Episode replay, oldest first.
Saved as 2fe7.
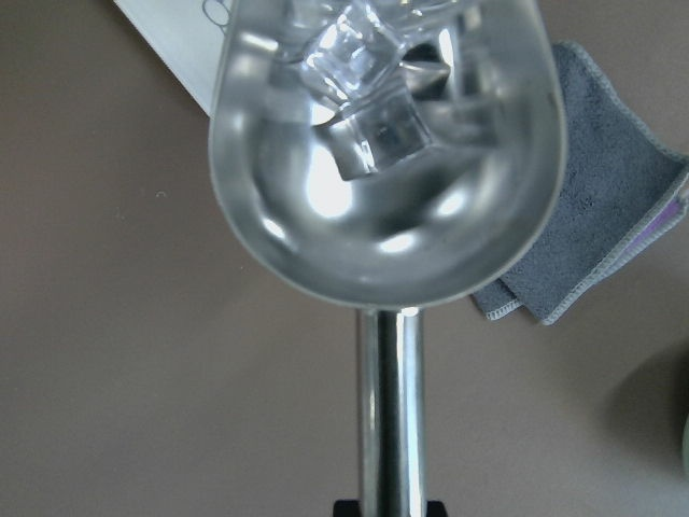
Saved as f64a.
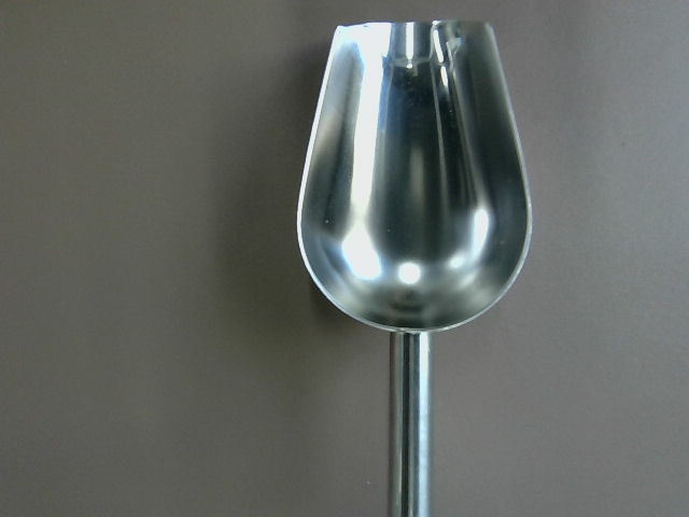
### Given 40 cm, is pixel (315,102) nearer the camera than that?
yes

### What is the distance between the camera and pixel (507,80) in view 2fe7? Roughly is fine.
15 cm

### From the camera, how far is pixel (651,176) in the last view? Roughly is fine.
23 cm

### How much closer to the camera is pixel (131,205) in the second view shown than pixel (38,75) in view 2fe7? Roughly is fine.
4 cm

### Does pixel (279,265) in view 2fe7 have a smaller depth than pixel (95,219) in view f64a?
yes

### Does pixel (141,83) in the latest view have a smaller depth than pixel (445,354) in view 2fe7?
yes

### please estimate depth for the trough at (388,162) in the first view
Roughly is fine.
14 cm

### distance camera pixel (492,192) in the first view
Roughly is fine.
14 cm

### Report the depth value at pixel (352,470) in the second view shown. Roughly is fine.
25 cm

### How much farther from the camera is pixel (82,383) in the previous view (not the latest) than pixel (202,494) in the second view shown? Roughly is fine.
5 cm

